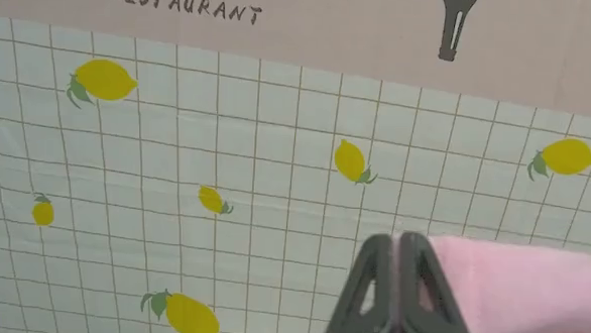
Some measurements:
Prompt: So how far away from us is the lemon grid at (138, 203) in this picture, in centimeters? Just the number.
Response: 67.0

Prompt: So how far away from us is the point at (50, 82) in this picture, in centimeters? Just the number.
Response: 62.3

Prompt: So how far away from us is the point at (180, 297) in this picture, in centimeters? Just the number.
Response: 72.0

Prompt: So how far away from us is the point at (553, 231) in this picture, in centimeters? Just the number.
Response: 60.0

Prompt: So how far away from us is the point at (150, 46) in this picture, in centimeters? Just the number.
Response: 59.1

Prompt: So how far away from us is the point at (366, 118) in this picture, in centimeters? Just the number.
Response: 58.6

